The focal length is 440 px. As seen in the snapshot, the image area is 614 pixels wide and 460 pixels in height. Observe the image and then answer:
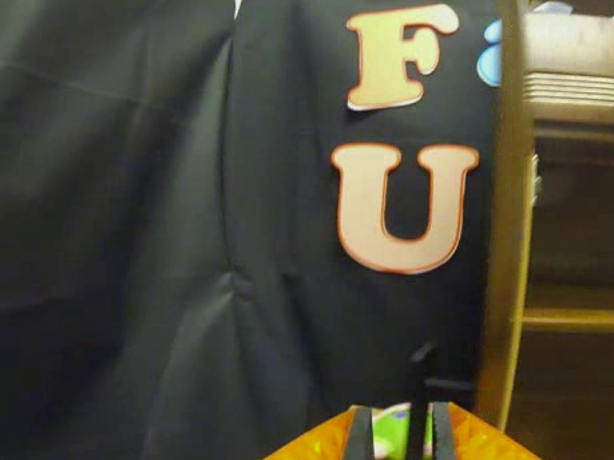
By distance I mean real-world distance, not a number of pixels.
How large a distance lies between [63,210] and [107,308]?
210 mm

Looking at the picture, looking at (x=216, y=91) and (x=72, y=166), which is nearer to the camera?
(x=72, y=166)

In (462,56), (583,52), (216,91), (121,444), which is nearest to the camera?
(583,52)

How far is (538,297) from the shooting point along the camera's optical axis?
469mm

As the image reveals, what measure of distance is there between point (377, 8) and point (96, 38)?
2.234 ft

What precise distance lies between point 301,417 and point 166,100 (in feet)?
3.024

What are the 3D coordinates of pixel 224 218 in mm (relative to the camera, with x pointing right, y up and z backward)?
(-191, 28, -966)

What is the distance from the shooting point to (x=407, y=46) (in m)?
0.896

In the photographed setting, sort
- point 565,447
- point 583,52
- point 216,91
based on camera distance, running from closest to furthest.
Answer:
point 583,52 → point 565,447 → point 216,91

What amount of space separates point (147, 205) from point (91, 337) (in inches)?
11.71

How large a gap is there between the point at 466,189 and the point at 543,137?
495mm

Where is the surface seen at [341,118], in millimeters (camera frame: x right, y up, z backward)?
(74, 295, -965)

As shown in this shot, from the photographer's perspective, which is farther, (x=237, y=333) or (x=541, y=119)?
(x=237, y=333)

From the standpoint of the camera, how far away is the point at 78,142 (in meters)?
0.618

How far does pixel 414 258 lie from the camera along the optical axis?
35.59 inches

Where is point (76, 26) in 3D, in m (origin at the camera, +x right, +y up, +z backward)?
(-0.405, 0.362, -0.559)

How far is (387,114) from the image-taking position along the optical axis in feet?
3.013

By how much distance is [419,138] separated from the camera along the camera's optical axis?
0.890 m

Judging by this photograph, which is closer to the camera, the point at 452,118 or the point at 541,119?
the point at 541,119

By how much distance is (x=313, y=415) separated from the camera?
1072mm

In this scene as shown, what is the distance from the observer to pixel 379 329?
974 mm

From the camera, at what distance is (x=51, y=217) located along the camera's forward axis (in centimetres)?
59.0

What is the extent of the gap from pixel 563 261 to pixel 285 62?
834 mm
